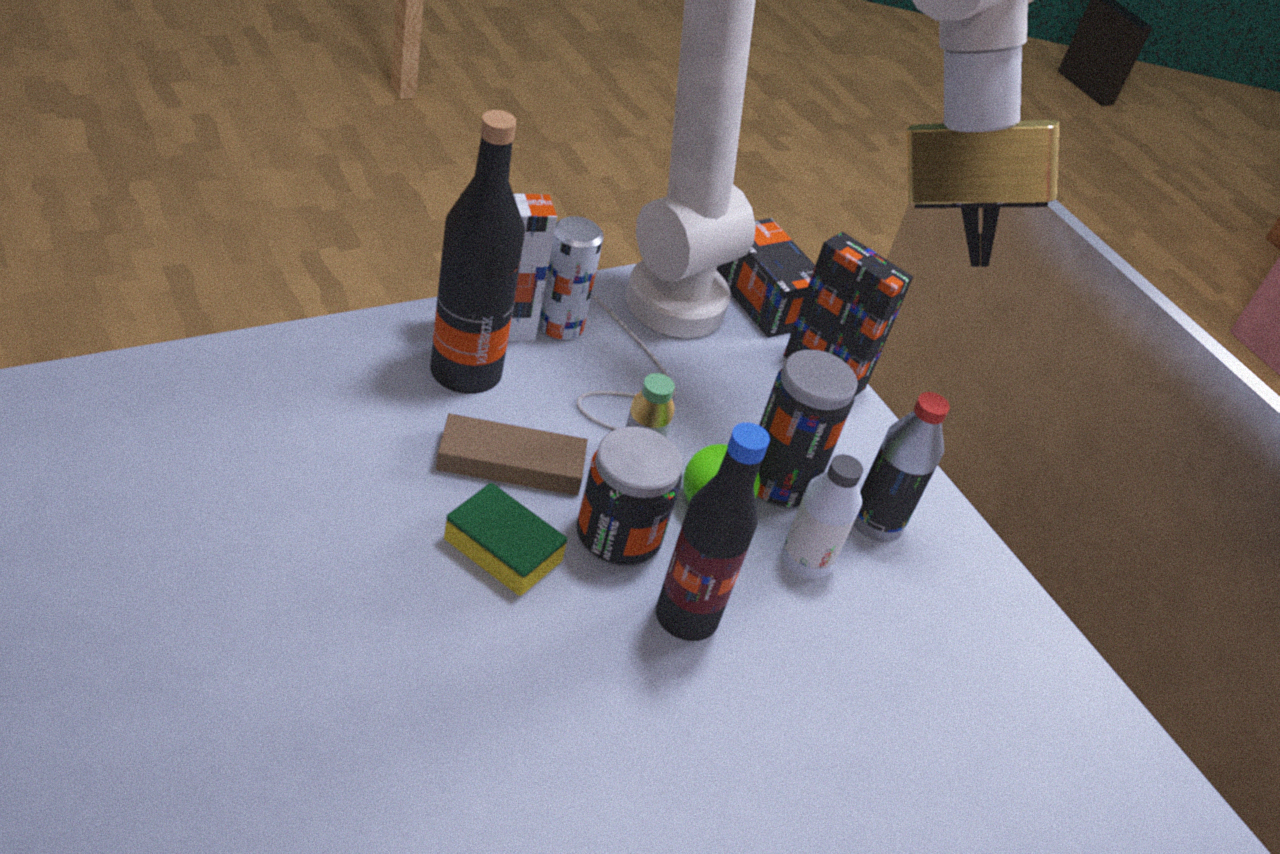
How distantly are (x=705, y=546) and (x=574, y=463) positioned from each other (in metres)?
0.22

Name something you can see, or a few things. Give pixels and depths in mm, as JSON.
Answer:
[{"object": "jar", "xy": [803, 423], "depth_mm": 1192}]

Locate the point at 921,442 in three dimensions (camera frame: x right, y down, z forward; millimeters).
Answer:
(263, 14, 1183)

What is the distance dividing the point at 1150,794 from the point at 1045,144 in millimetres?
570

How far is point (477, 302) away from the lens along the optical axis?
4.012ft

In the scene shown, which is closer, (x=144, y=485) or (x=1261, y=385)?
(x=144, y=485)

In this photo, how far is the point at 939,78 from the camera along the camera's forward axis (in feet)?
12.27

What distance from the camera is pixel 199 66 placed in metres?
3.02

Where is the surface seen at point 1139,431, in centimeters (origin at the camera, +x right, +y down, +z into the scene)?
(57.2, 0.5, 145.1)

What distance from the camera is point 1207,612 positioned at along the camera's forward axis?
1.42m

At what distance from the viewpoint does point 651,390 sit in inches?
47.95

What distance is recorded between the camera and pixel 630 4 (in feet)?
12.13

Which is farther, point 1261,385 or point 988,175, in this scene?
point 1261,385

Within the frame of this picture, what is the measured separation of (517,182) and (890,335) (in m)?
1.37

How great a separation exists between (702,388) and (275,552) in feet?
1.63

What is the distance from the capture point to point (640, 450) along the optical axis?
1140 millimetres

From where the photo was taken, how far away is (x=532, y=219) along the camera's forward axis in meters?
1.27

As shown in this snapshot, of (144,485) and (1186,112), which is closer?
(144,485)
